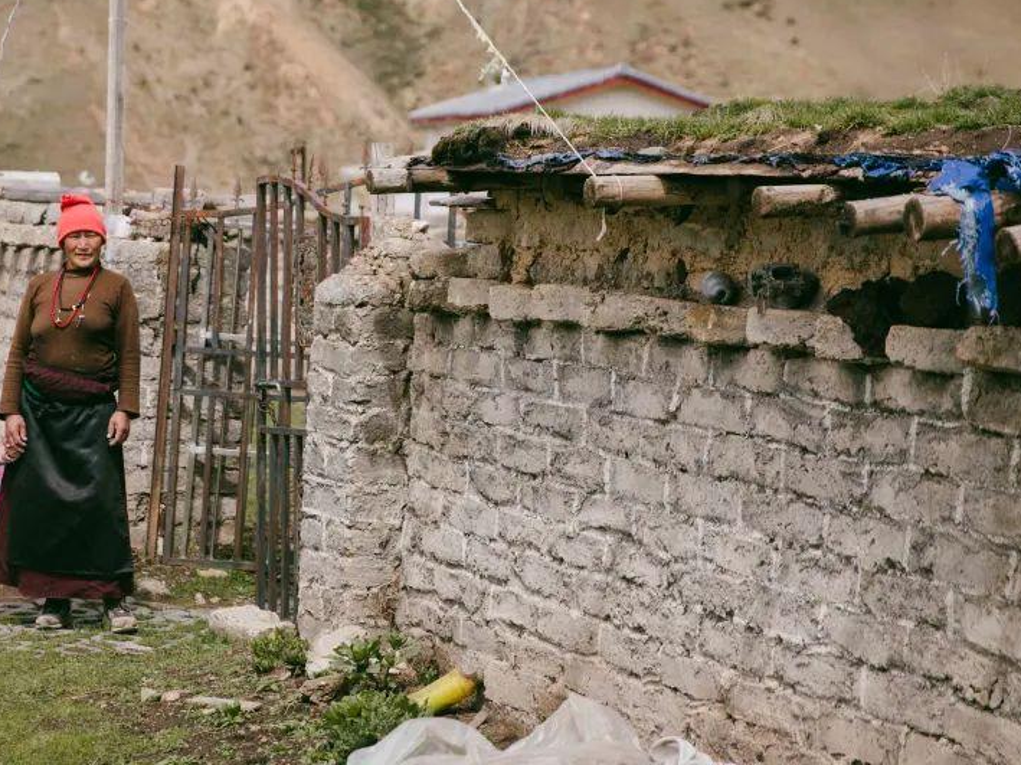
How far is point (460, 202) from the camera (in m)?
6.512
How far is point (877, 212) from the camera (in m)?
3.906
